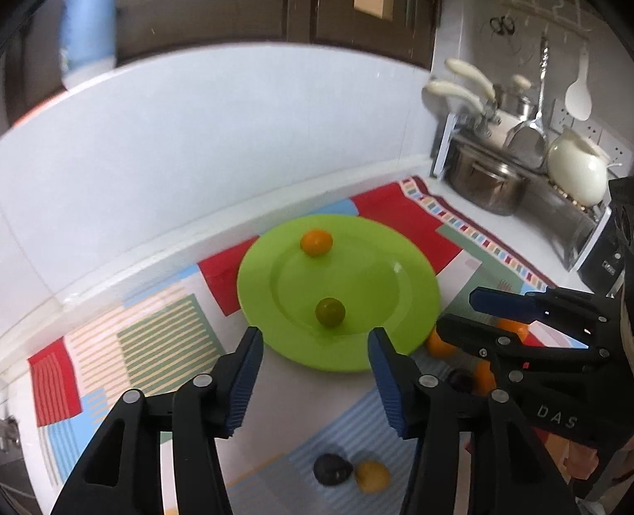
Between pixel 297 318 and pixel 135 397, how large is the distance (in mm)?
187

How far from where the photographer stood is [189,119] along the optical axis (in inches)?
7.63

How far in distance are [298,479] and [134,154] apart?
309 mm

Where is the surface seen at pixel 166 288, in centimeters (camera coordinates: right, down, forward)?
(-16.9, 3.3, 24.8)

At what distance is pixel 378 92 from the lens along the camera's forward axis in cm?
31.8

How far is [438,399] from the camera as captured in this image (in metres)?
0.063

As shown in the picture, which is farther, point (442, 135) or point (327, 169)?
point (442, 135)

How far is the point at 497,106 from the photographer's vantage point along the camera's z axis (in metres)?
0.351

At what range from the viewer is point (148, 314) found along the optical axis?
22.8 centimetres

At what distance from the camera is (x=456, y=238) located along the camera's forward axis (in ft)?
1.192

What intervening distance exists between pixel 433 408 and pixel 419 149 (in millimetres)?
532

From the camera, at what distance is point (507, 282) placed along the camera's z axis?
0.973 feet

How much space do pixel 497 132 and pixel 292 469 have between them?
0.604 m

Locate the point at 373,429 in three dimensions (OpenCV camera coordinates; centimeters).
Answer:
(4.7, 13.9, 16.8)

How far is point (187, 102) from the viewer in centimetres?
18.2

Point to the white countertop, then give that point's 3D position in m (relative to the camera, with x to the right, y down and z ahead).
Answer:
[520,244], at (0.394, -0.029, 0.374)

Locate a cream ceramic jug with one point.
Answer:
(576, 166)

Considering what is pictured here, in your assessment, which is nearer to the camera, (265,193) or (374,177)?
(265,193)

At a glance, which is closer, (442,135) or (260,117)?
(260,117)
